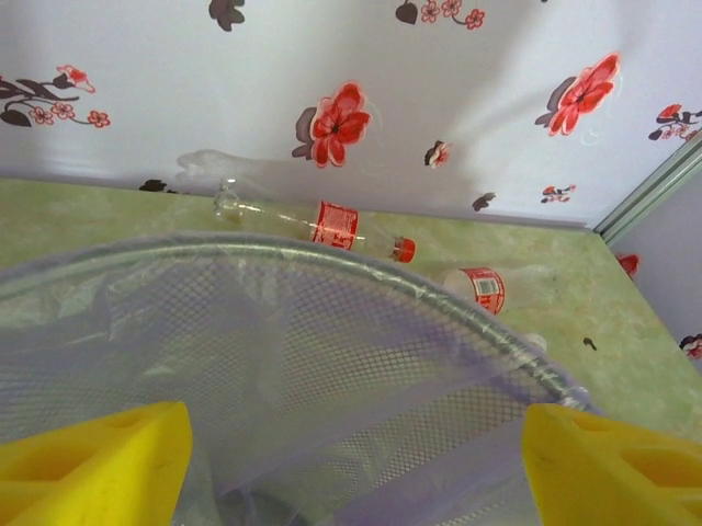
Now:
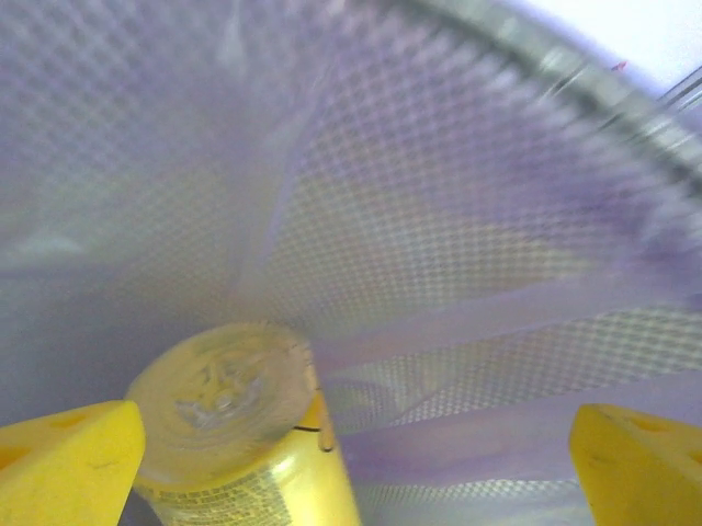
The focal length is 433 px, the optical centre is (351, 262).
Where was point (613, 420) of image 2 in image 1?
on the gripper
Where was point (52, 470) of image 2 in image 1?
on the gripper
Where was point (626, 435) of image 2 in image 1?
on the gripper
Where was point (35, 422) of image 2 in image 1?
on the gripper
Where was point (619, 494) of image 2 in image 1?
on the gripper
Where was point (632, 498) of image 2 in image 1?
on the gripper
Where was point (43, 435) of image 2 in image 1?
on the gripper
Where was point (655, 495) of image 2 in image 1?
on the gripper
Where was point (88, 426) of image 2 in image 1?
on the gripper
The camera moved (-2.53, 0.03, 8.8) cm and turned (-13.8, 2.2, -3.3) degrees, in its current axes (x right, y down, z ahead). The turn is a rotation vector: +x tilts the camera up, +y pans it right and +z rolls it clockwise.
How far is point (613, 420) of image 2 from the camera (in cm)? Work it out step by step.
Same point in image 1: it moves with the camera, so can't triangulate
Depth by eye: about 8.0 cm
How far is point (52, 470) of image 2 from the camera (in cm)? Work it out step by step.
Same point in image 1: it moves with the camera, so can't triangulate
Depth by eye: about 6.8 cm
